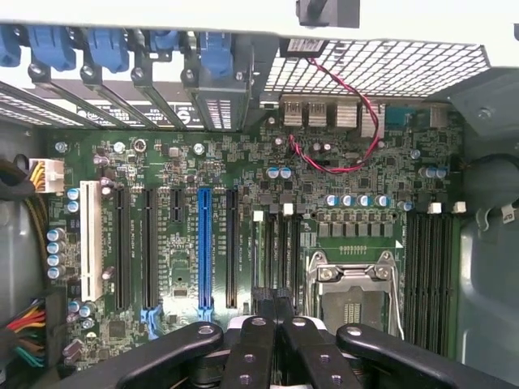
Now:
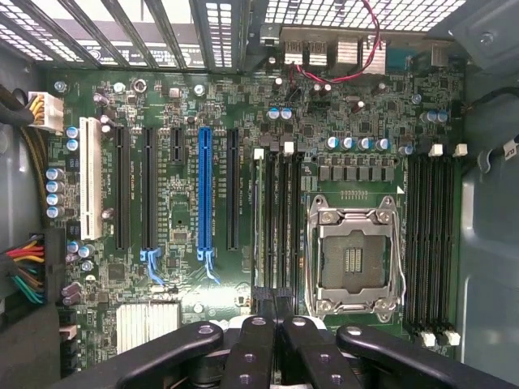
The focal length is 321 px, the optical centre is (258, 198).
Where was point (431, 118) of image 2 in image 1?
[429, 175]
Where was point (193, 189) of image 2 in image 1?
[193, 246]
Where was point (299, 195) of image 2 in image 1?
[298, 252]
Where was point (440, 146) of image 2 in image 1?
[439, 204]
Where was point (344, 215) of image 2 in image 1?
[343, 272]
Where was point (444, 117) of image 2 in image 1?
[443, 173]
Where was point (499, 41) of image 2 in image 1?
[496, 118]
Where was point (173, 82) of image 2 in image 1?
[172, 141]
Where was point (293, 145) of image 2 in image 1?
[292, 206]
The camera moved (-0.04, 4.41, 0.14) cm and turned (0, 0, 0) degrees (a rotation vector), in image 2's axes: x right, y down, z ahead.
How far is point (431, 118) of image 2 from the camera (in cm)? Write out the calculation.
In image 1: (429, 175)
Lens distortion: small
With the camera's turn undone = (429, 175) rotated by (0, 0, 0) degrees = (429, 175)
Disparity in y = 175 - 118 = 57 px
Pixels from centre = 175 - 198 = -23 px
Depth = (focal length × move down - pixels from centre × move ahead) / disparity = (321 × 4.41 - (-23) × 0.14) / 57 = (1415.61 - (-3.22)) / 57 = 1418.83 / 57 = 24.9 cm
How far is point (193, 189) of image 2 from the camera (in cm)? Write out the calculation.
In image 1: (193, 246)
Lens distortion: small
With the camera's turn undone = (193, 246) rotated by (0, 0, 0) degrees = (193, 246)
Disparity in y = 246 - 189 = 57 px
Pixels from centre = 246 - 198 = 48 px
Depth = (focal length × move down - pixels from centre × move ahead) / disparity = (321 × 4.41 - 48 × 0.14) / 57 = (1415.61 - 6.72) / 57 = 1408.89 / 57 = 24.7 cm
